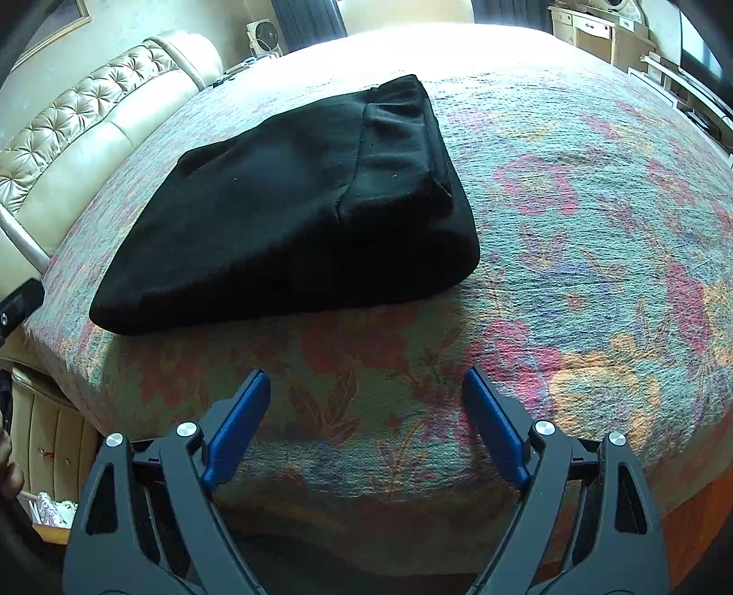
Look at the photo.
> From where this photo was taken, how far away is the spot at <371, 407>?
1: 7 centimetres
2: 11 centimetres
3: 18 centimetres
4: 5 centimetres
2
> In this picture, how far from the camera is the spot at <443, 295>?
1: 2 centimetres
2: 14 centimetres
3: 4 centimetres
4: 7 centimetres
2
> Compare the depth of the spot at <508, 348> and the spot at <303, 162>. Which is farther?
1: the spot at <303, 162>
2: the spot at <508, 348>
1
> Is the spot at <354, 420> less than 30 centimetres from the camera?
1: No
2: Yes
2
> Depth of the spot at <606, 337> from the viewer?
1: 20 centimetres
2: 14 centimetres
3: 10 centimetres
3
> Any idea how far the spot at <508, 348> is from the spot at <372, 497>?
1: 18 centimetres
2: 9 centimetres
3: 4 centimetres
2
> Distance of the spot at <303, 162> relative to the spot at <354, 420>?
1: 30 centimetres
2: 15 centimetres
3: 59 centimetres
2
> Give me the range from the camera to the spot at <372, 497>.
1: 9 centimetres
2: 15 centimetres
1
